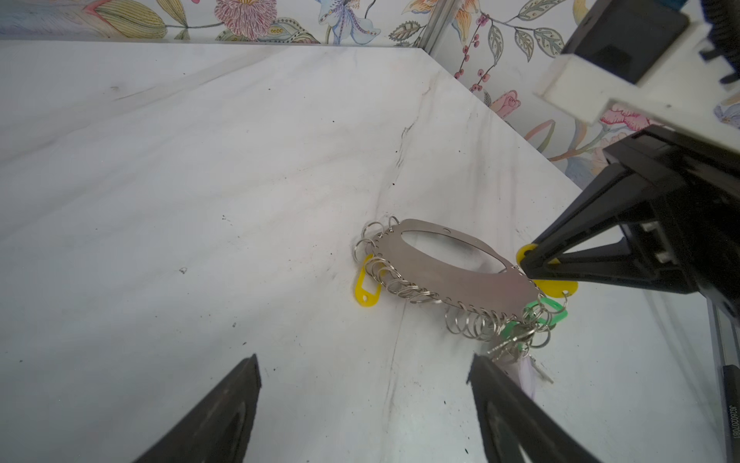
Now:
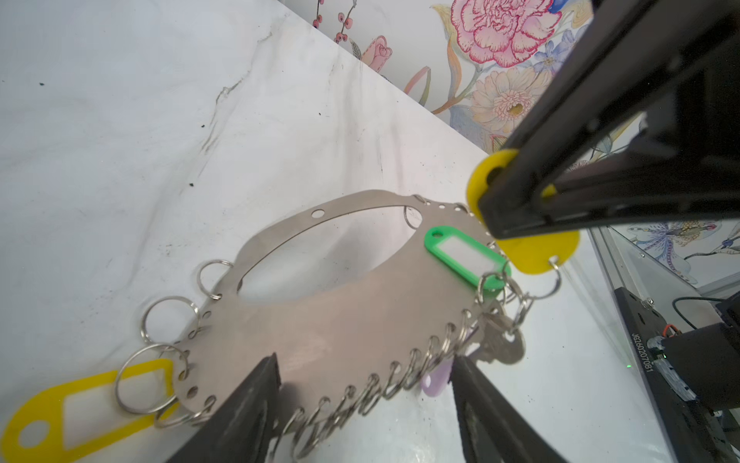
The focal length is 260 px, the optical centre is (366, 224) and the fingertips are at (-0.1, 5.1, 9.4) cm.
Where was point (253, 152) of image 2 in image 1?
[421, 171]
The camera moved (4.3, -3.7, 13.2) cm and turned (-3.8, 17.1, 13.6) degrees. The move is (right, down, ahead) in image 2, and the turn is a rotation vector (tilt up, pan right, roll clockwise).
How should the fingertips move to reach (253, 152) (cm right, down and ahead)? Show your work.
Same point in image 1: (421, 171)
Lens distortion: small
Without the rotation = (421, 171) rotated by (3.8, -17.1, -13.6) degrees = (327, 151)
Parallax in x = 327 - 253 = 74 px
Pixels from centre = 327 - 366 = -39 px
Depth = (focal length * move right - pixels from centre * move ahead) / parallax = (260 * 4.3 - (-39) * 13.2) / 74 = (1118 - (-514.8)) / 74 = 1632.8 / 74 = 22.1 cm
Right of the camera ≈ -9.6 cm
Down from the camera ≈ -5.7 cm
Offset = (right, down, depth) - fingertips = (-9.6, -5.7, 22.1) - (-0.1, 5.1, 9.4) = (-9.5, -10.8, 12.7) cm
Between the fingers? no
